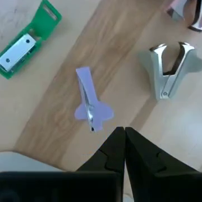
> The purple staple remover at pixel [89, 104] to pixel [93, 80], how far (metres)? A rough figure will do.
0.03 meters
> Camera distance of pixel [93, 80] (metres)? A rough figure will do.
0.17 meters
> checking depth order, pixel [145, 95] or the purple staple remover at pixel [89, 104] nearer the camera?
The purple staple remover at pixel [89, 104]
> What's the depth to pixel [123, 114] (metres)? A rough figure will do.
0.19 meters
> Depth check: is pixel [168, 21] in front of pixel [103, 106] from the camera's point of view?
No
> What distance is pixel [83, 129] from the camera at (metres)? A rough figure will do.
0.19 meters
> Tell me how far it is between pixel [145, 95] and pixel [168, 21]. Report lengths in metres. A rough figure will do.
0.07 meters
